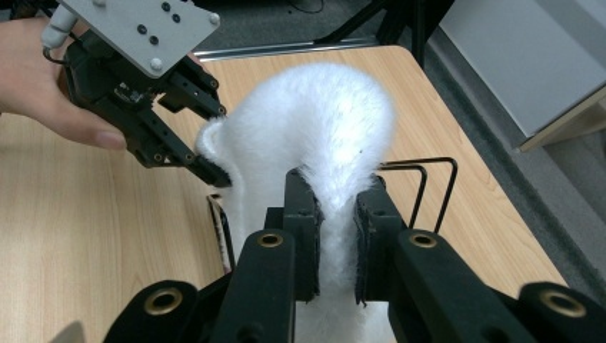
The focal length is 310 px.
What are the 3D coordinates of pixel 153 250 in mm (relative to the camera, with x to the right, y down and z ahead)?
(-148, 79, 308)

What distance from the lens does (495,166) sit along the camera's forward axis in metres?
1.262

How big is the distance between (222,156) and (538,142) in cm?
149.2

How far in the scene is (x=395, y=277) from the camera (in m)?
0.075

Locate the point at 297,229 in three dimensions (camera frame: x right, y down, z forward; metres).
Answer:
(-0.001, 0.015, 0.079)

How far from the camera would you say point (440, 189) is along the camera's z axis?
41.2 centimetres

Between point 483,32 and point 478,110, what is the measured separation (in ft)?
1.106

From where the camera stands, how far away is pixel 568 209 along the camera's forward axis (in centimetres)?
121.3

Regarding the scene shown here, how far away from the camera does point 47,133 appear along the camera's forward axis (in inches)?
13.72

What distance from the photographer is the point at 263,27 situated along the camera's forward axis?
1427mm

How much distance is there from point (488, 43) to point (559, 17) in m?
0.269

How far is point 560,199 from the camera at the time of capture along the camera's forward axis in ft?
4.040

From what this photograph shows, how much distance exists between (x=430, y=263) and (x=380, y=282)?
22 millimetres

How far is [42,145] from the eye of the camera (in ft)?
1.119

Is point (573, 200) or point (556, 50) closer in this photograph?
point (556, 50)

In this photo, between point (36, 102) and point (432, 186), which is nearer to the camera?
point (36, 102)
